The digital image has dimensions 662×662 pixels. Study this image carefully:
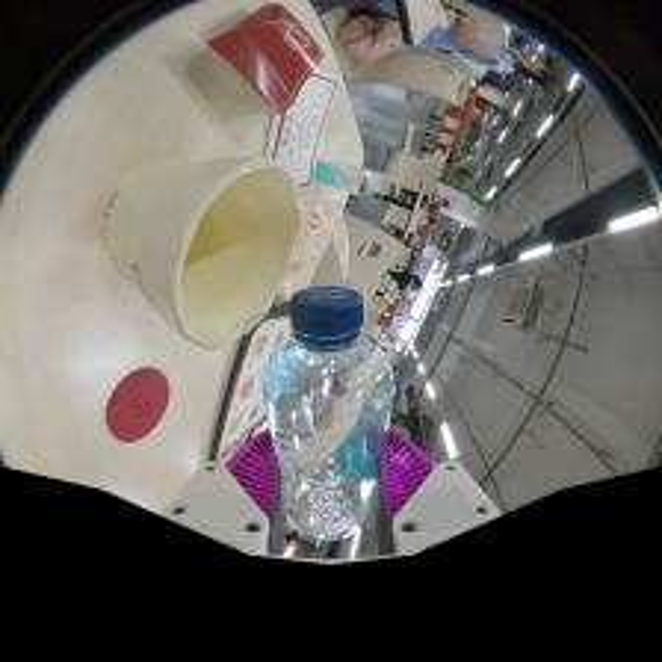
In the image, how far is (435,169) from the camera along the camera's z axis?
175.1cm

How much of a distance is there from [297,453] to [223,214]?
0.459ft

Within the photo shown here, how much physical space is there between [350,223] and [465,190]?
6.697 m

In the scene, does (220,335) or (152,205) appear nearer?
(152,205)

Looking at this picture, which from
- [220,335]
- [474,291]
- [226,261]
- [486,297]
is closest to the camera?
[220,335]

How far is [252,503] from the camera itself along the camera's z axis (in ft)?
0.225

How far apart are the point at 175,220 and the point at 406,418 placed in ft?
24.702

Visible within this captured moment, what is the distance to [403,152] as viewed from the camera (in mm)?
1751

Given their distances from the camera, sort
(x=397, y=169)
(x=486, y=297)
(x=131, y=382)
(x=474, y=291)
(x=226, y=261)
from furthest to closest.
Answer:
1. (x=474, y=291)
2. (x=486, y=297)
3. (x=397, y=169)
4. (x=131, y=382)
5. (x=226, y=261)

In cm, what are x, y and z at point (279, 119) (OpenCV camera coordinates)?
(-5.2, -20.6, 18.5)

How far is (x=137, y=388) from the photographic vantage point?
18.2 centimetres

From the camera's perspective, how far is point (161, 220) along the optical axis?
0.229 ft

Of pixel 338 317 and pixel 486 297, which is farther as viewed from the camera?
pixel 486 297

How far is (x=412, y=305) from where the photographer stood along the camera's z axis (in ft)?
24.543

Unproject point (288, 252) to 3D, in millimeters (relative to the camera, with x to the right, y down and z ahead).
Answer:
(-27, -46, 148)

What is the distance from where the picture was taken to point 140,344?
0.571 feet

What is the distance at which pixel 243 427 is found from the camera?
501 millimetres

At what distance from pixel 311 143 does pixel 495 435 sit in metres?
4.568

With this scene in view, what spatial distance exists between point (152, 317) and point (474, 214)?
23.905 feet

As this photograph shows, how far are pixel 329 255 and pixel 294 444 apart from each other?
0.692 meters

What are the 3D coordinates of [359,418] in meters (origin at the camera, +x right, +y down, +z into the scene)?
(0.009, 0.031, 0.087)

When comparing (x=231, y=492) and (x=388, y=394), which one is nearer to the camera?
(x=231, y=492)

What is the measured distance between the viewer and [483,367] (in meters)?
4.723
